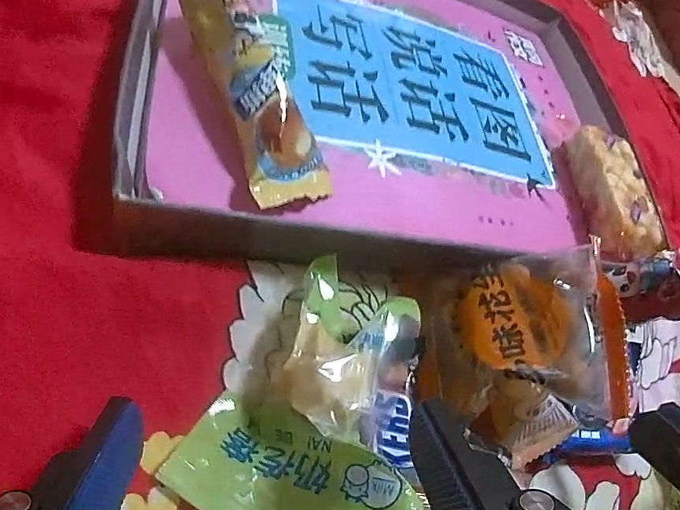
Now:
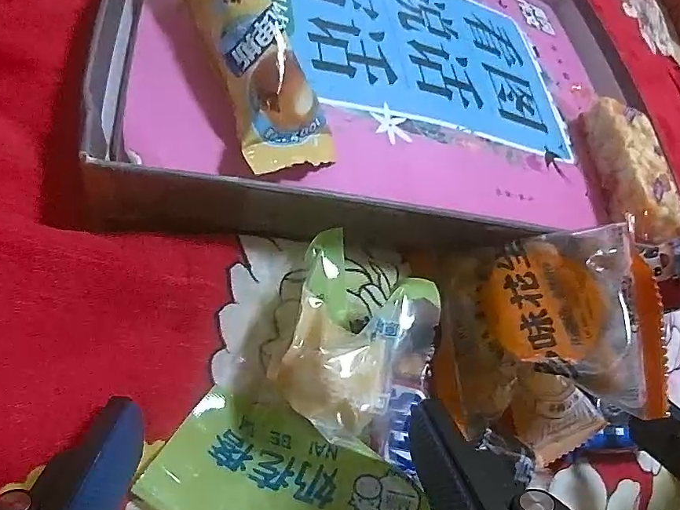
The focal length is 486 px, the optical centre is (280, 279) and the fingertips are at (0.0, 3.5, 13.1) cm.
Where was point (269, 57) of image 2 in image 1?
[273, 104]
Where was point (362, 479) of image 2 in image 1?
[352, 468]
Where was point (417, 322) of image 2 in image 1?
[400, 335]
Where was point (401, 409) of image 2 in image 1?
[388, 411]
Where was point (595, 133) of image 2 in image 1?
[576, 160]
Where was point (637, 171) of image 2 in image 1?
[614, 194]
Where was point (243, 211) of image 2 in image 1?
[250, 240]
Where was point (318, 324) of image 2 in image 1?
[314, 336]
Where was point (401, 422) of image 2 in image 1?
[387, 422]
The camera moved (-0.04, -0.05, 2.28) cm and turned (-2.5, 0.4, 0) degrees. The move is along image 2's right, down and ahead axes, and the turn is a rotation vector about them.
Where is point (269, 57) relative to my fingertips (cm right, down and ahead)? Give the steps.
Match in image 1: (273, 104)
Lens distortion: too large to triangulate
Depth ≈ 14.3 cm
Right of the camera ≈ -0.3 cm
Down from the camera ≈ -7.1 cm
From the fingertips = (right, down, depth) − fingertips = (-0.3, -7.1, 14.3) − (0.0, 3.5, 13.1) = (-0.3, -10.6, 1.2) cm
Would the fingertips close on that exact spot? no
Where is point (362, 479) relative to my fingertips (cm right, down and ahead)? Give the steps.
Match in image 1: (352, 468)
Lens distortion: large, but it has little effect on this depth
Corrected for the turn = (352, 468) rotated by (2.5, -0.4, 0) degrees = (347, 444)
Parallax in y = 444 − 479 = -35 px
Pixels from centre = 444 − 279 = 165 px
Depth = (focal length × move down − pixels from centre × move ahead) ÷ parallax = (486 × (-0.05) − 165 × 2.28) ÷ (-35) = (-24.3 − 376.2) ÷ (-35) = -400.5 ÷ (-35) = 11.4 cm
Right of the camera ≈ 2.1 cm
Down from the camera ≈ 5.1 cm
From the fingertips = (right, down, depth) − fingertips = (2.1, 5.1, 11.4) − (0.0, 3.5, 13.1) = (2.1, 1.6, -1.7) cm
Would the fingertips close on that exact spot? maybe
